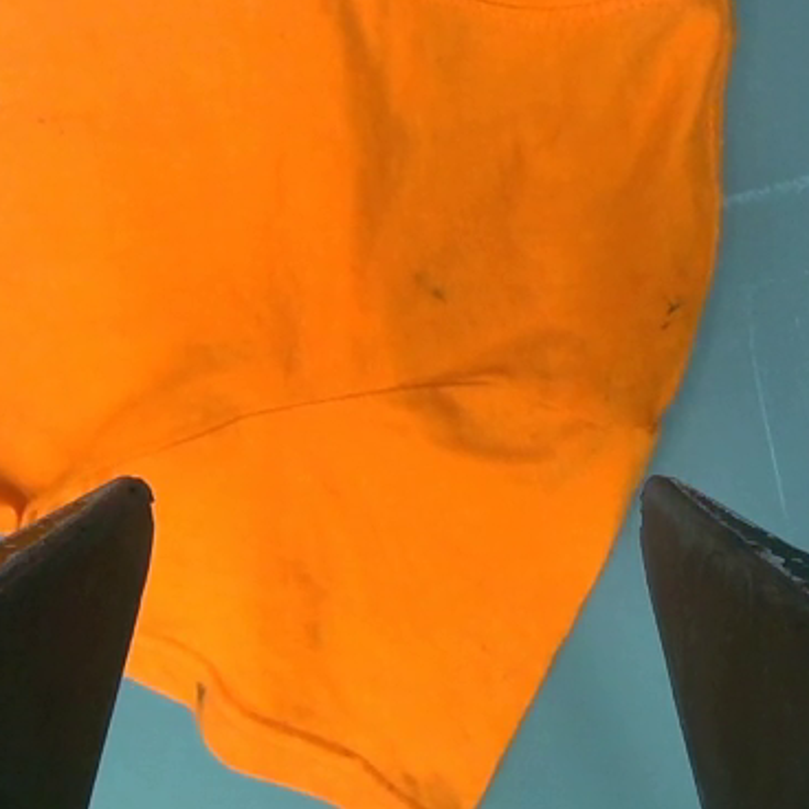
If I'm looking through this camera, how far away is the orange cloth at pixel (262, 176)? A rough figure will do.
25 centimeters.
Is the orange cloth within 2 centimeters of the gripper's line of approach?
No.
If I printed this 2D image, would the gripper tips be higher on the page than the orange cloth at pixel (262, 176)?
No.
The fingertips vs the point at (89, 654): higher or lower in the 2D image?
Higher.
